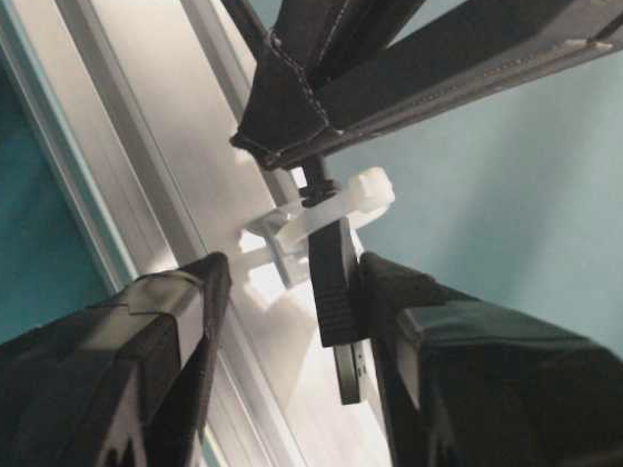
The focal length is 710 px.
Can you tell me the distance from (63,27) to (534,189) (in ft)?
0.566

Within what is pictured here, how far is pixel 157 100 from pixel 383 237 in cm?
8.7

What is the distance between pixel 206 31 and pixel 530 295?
0.144m

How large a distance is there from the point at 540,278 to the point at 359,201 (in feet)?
0.395

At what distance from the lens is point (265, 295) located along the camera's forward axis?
17.7cm

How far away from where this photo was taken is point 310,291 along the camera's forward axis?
0.184 meters

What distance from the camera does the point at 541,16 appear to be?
0.094m

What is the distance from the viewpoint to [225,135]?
181mm

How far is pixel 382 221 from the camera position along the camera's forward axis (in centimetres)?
22.7

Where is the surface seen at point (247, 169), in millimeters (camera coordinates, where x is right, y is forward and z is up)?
(-16, 181, 16)

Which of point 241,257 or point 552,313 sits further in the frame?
point 552,313

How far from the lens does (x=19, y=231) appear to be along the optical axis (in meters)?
0.176

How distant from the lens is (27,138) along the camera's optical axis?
0.181 meters

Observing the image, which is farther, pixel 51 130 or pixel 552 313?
pixel 552 313

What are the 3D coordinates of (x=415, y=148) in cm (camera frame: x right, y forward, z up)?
(3.5, 24.0, 2.9)

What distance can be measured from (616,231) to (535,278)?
4.9 cm

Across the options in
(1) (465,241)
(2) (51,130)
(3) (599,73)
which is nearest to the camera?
(2) (51,130)

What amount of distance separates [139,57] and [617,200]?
0.198m

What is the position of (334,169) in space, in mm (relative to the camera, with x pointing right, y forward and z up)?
(7, 223, 20)

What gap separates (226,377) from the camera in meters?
0.167

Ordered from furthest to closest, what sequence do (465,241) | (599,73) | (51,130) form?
(599,73) > (465,241) > (51,130)

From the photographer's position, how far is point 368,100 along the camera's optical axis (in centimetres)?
11.6

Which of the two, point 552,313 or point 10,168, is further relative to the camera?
point 552,313
